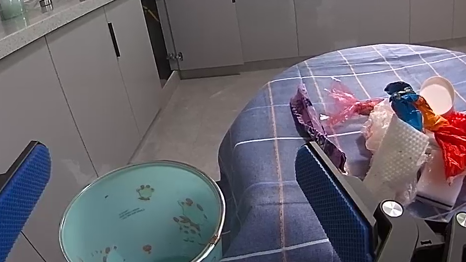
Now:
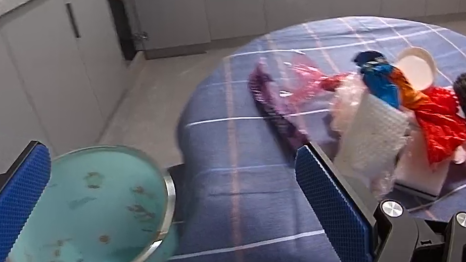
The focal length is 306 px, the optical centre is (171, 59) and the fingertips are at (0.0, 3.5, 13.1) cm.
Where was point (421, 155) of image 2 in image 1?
[439, 170]
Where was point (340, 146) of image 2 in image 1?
[371, 163]
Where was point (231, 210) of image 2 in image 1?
[279, 218]
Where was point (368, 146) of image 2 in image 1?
[395, 162]
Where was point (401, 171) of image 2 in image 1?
[423, 184]
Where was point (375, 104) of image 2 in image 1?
[402, 126]
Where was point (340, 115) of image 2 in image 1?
[372, 137]
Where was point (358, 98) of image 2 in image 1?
[388, 121]
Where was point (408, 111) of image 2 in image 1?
[429, 133]
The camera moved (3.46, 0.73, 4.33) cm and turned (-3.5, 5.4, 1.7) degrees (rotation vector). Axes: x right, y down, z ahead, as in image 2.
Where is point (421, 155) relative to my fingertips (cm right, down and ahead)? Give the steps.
Same point in image 1: (439, 170)
Lens distortion: too large to triangulate
Estimated depth ≈ 20.1 cm
Right of the camera ≈ 23.1 cm
Down from the camera ≈ 8.8 cm
From the fingertips = (right, down, depth) - fingertips = (23.1, 8.8, 20.1) - (0.0, 3.5, 13.1) = (23.1, 5.3, 7.0) cm
Between the fingers? no
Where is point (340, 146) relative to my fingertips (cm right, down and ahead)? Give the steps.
Same point in image 1: (371, 163)
Lens distortion: too large to triangulate
Estimated depth ≈ 23.3 cm
Right of the camera ≈ 14.9 cm
Down from the camera ≈ 7.6 cm
From the fingertips = (right, down, depth) - fingertips = (14.9, 7.6, 23.3) - (0.0, 3.5, 13.1) = (14.9, 4.1, 10.2) cm
Between the fingers? no
